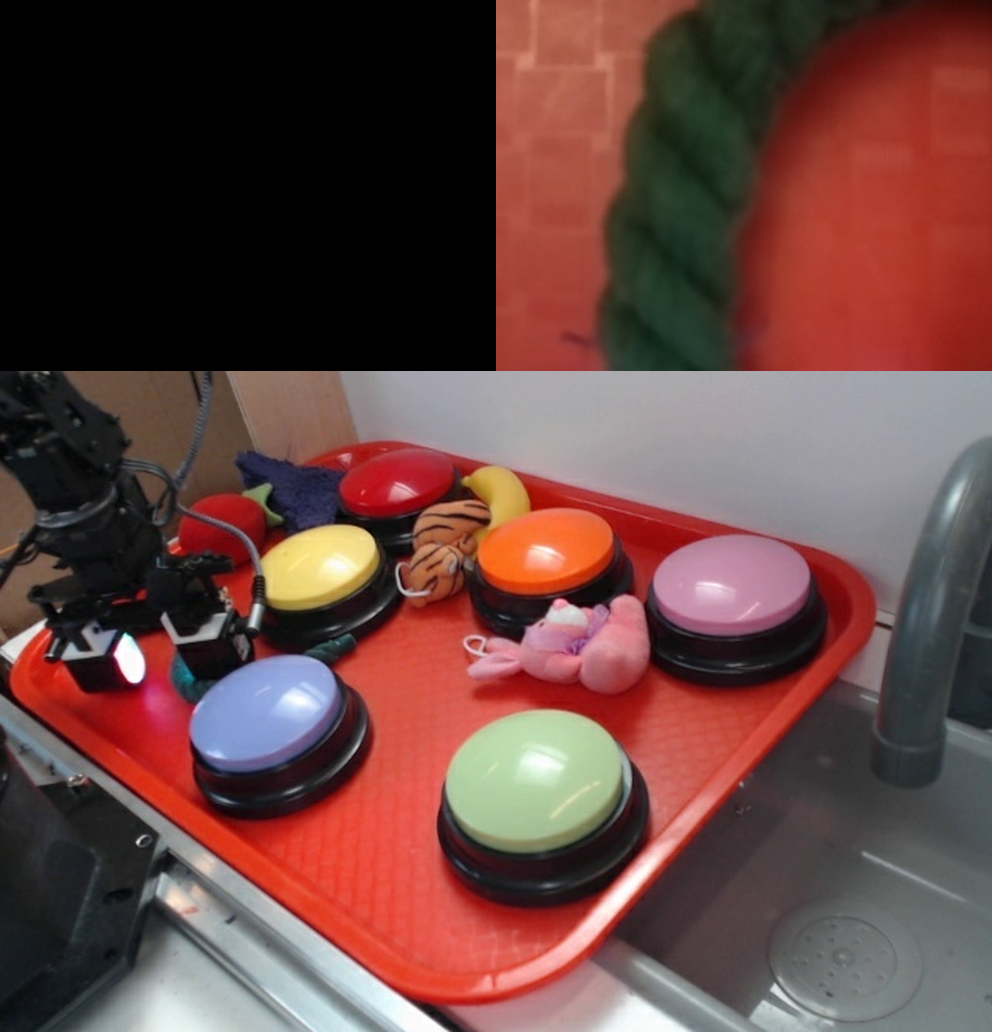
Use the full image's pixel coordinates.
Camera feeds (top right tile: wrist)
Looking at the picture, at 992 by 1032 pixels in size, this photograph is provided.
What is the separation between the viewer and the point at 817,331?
64 millimetres

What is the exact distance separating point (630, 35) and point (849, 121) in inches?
0.98

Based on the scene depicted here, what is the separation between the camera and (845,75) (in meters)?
0.068

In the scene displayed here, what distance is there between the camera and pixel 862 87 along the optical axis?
0.224ft

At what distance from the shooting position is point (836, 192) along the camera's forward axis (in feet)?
0.218

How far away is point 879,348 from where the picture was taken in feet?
0.209

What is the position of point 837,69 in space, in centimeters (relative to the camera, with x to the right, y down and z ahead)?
(1.0, -1.2, 6.9)

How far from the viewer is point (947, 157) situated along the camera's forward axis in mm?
67

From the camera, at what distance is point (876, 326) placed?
0.210 ft

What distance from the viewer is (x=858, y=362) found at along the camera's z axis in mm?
63

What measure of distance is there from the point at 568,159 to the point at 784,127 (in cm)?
2.3

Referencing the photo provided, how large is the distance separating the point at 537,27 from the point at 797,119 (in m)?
0.029

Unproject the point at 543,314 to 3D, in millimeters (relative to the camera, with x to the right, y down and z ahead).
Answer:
(-21, 13, 64)

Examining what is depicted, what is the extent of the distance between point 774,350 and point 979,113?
0.033 meters
